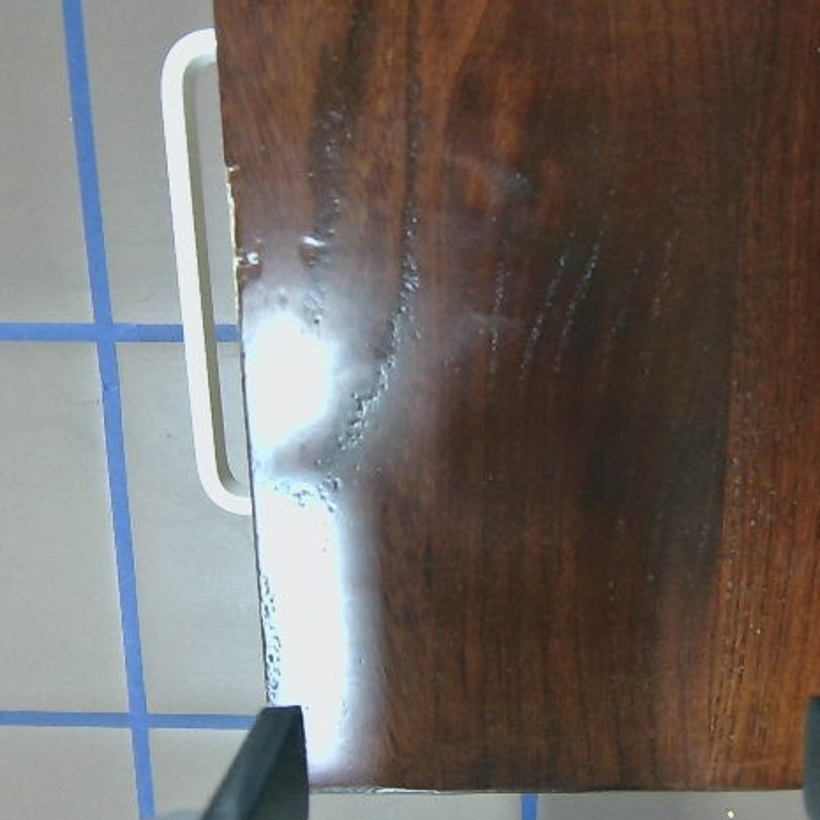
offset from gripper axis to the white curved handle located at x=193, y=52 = 110 millimetres to the left and 168 millimetres up
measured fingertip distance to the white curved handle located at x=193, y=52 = 239 millimetres
